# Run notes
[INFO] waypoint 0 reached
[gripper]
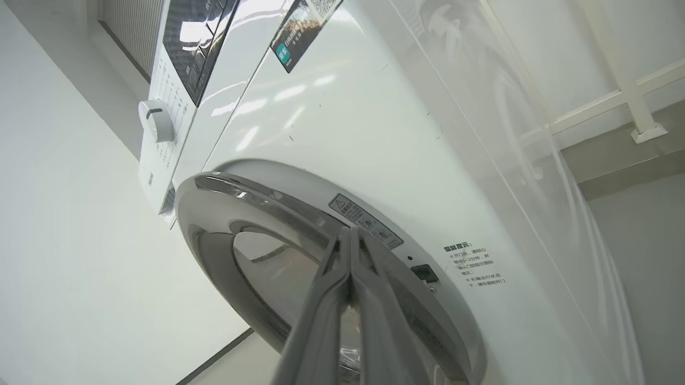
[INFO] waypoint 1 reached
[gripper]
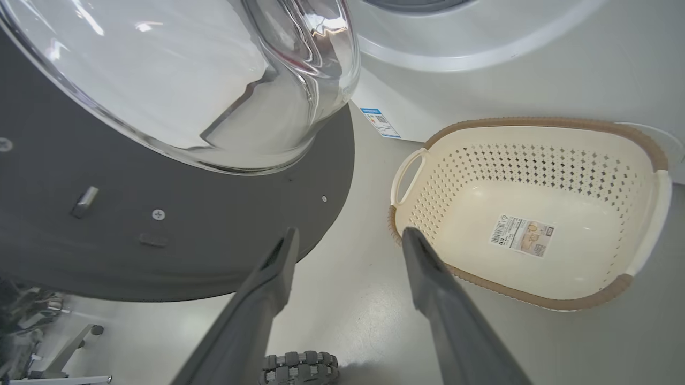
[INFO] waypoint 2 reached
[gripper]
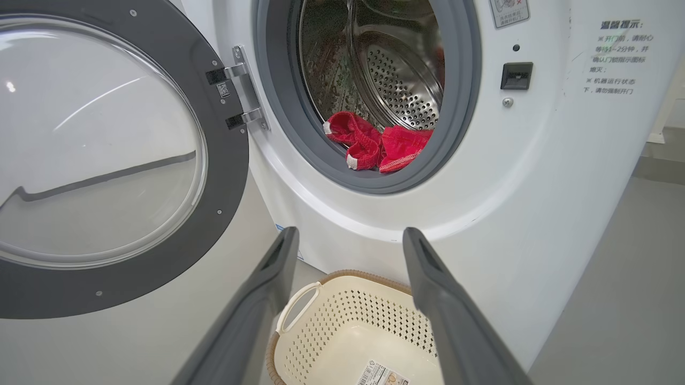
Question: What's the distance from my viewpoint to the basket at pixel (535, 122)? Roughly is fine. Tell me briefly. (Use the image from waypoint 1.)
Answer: Looks like 34 centimetres.

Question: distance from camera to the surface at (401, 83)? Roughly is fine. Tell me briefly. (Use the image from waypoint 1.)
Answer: 44 centimetres or so.

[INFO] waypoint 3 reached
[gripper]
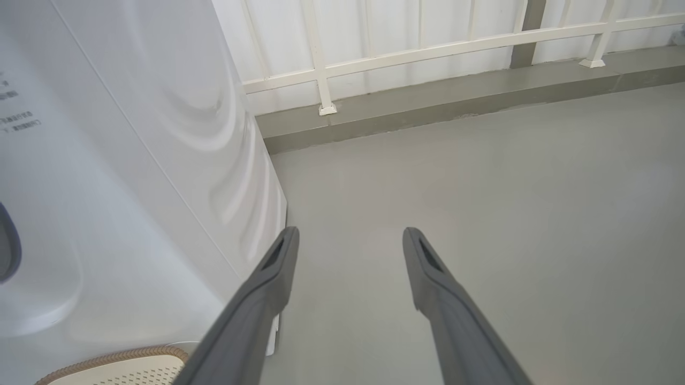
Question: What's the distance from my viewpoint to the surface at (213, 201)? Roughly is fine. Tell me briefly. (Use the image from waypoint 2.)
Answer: Approximately 47 centimetres.

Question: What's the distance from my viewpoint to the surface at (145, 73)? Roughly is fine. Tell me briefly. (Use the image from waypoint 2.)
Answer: The surface at (145, 73) sits about 37 centimetres away.

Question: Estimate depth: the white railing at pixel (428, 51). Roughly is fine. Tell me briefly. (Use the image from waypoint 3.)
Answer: Depth: 94 centimetres.

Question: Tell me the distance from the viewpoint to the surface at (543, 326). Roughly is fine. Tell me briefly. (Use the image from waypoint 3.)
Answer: Roughly 42 centimetres.

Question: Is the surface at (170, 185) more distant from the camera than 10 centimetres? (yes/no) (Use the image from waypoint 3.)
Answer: Yes

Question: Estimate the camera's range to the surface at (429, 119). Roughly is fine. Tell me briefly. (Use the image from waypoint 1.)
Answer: Around 48 centimetres.

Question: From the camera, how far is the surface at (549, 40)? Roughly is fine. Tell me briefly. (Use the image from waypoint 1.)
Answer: 25 centimetres.

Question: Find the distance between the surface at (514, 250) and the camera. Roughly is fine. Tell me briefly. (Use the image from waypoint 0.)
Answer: Somewhere near 17 centimetres.

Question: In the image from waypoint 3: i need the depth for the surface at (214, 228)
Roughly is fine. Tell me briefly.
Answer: 33 centimetres or so.

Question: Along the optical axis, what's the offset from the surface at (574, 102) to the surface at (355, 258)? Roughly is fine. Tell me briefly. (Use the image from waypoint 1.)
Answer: About 30 centimetres further away.

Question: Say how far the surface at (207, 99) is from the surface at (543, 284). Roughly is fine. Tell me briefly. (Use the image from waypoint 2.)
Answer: I'd say 53 centimetres.

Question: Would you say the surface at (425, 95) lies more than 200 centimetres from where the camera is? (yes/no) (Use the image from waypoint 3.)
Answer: No

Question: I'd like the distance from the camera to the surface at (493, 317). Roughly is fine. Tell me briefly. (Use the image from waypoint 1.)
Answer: Around 39 centimetres.

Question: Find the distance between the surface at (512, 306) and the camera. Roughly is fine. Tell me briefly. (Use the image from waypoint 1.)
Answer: 38 centimetres.

